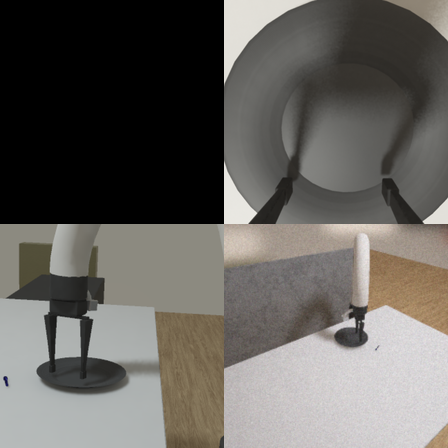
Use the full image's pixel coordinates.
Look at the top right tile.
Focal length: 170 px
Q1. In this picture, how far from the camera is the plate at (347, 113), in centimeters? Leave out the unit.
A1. 13.4

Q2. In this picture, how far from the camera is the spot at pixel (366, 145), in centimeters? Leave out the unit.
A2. 13.9

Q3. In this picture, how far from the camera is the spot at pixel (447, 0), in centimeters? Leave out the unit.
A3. 12.6

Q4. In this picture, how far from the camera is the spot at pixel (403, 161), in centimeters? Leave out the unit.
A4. 14.2

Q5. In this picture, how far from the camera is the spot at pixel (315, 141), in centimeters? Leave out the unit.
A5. 13.7

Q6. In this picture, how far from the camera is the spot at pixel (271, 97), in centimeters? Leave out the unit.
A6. 12.6

